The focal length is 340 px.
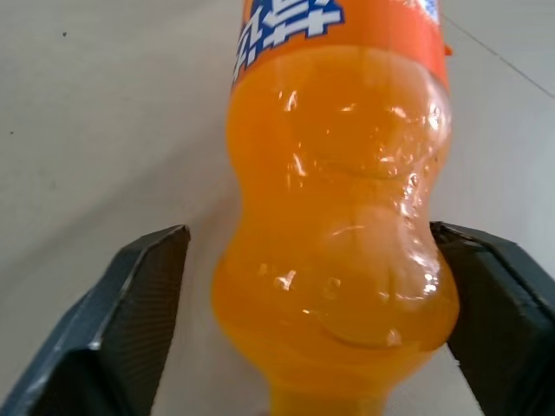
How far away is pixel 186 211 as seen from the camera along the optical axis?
0.107m

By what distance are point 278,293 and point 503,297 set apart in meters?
0.044

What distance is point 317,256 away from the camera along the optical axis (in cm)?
7.1

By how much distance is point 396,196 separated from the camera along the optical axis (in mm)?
73

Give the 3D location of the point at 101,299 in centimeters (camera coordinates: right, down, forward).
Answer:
(-3.1, 1.7, 6.1)

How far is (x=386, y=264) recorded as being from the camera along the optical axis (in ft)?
0.224

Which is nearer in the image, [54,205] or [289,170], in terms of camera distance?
[289,170]

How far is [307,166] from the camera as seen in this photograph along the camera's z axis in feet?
0.242

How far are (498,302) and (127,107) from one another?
124 millimetres

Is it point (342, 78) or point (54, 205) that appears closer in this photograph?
point (342, 78)

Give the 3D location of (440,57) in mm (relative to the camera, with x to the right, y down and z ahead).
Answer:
(43, -39, 88)

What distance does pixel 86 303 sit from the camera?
61 millimetres

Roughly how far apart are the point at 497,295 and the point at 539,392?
1.7 cm

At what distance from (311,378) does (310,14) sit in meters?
0.081

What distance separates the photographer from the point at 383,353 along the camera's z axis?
0.066 metres

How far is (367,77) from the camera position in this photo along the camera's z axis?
0.242 feet

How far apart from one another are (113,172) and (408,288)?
0.311 ft

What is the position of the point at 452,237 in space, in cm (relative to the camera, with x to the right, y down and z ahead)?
(4.3, 0.7, 8.3)

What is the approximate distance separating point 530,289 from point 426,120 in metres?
0.040

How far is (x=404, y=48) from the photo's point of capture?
77 millimetres

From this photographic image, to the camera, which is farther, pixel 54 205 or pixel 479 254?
pixel 54 205
